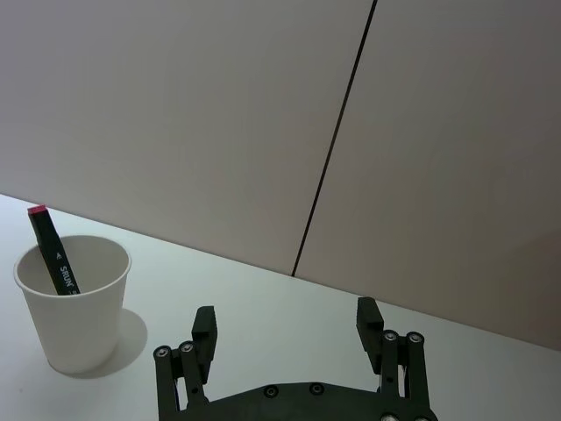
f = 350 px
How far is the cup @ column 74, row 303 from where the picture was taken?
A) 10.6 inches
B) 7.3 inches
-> A
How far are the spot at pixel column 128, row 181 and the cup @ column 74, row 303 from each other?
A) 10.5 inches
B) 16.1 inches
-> A
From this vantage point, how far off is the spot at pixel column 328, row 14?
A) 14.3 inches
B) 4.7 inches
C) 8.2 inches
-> A
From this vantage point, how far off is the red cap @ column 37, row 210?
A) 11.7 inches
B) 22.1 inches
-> A
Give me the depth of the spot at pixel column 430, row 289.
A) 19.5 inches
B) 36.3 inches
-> A
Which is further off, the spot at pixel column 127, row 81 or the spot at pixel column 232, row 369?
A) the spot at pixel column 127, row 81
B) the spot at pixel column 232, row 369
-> A
